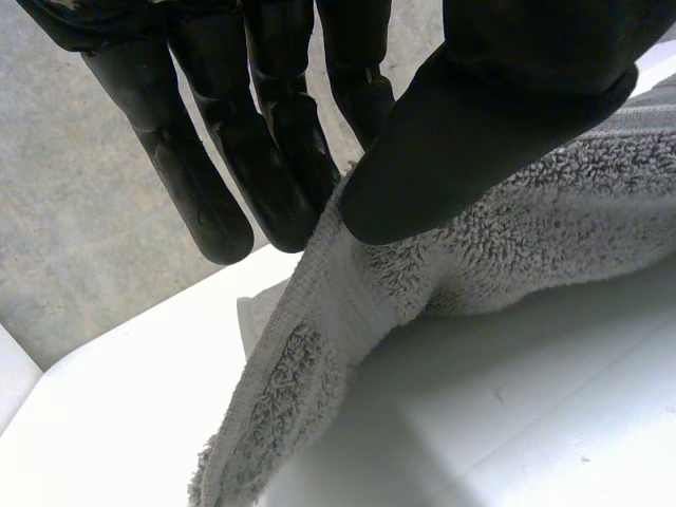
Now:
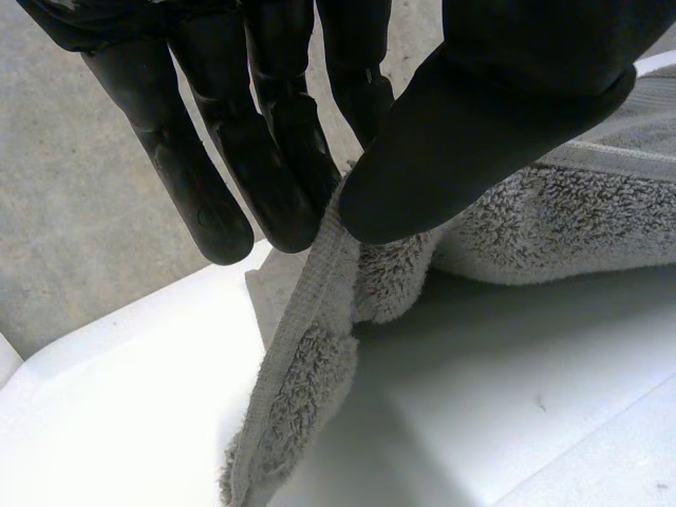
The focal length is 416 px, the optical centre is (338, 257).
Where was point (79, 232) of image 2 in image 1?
[89, 249]
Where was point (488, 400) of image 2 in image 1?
[456, 394]
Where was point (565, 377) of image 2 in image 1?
[521, 372]
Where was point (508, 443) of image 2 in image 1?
[470, 430]
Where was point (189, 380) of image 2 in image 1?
[199, 385]
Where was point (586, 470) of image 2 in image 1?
[530, 450]
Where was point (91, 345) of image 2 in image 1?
[106, 356]
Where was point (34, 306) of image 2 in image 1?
[50, 321]
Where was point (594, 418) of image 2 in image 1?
[541, 407]
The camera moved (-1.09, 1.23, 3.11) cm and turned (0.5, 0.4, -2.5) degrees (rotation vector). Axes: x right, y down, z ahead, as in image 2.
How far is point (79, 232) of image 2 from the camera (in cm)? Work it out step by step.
Same point in image 1: (89, 249)
Lens distortion: small
With the camera's turn undone = (89, 249) rotated by (-0.5, -0.4, 2.5) degrees = (86, 242)
Shift in y = 242 - 232 = 10 px
Pixels from centre = 242 - 257 = -15 px
Depth = (focal length * move down - pixels from centre * move ahead) / shift = (416 * 1.23 - (-15) * 3.11) / 10 = (511.68 - (-46.65)) / 10 = 558.33 / 10 = 55.8 cm
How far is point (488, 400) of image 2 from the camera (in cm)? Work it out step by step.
Same point in image 1: (456, 394)
Lens distortion: small
With the camera's turn undone = (456, 394) rotated by (-0.5, -0.4, 2.5) degrees = (447, 403)
Shift in x = 447 - 488 = -41 px
Pixels from centre = 447 - 338 = 109 px
Depth = (focal length * move right - pixels from centre * move ahead) / shift = (416 * (-1.09) - 109 * 3.11) / (-41) = (-453.44 - 338.99) / (-41) = -792.43 / (-41) = 19.3 cm
